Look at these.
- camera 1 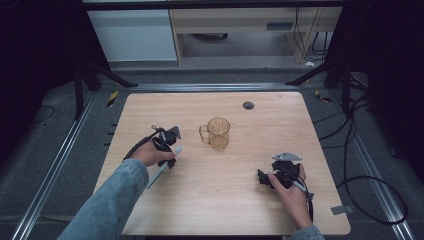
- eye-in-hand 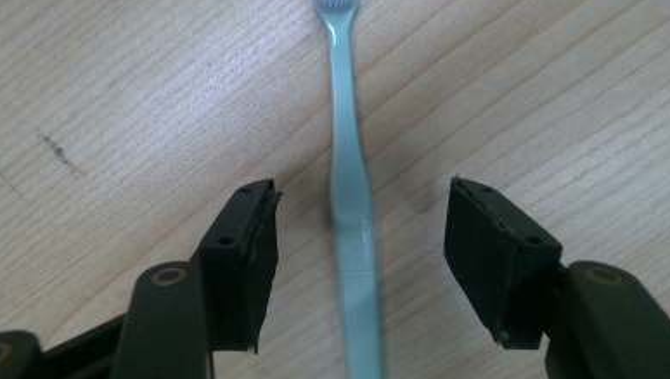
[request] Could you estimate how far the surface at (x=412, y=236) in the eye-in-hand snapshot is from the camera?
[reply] 12.4 centimeters
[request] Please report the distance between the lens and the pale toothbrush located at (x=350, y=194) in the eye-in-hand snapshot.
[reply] 11.7 centimeters
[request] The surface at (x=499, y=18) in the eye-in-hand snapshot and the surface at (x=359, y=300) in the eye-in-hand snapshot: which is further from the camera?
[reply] the surface at (x=359, y=300) in the eye-in-hand snapshot
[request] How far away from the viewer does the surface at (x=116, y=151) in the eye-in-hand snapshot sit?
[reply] 11.5 centimeters
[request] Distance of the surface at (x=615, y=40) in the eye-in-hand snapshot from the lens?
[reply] 10.7 centimeters
